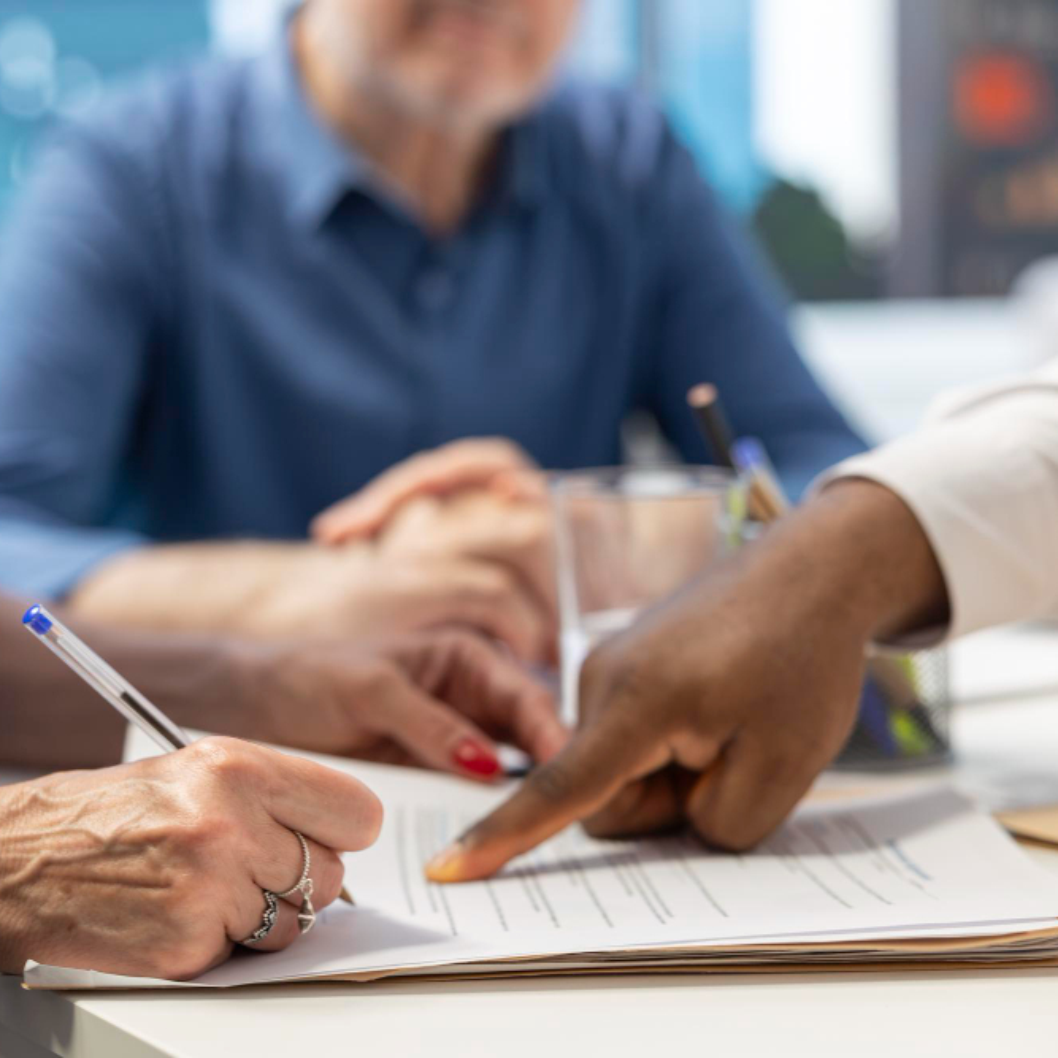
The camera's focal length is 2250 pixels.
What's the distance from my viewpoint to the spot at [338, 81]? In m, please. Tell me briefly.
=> The spot at [338, 81] sits about 1.26 m away.
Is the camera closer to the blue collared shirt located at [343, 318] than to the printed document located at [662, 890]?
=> No.
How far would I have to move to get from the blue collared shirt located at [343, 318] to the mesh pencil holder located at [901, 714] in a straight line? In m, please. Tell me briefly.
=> Just about 0.53 m.
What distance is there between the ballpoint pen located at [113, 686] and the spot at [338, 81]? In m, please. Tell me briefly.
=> Close to 0.73 m.
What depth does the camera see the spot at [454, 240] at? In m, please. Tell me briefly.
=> Maybe 1.25 m.
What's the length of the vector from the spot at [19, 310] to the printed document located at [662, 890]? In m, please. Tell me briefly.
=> Roughly 0.67 m in a straight line.
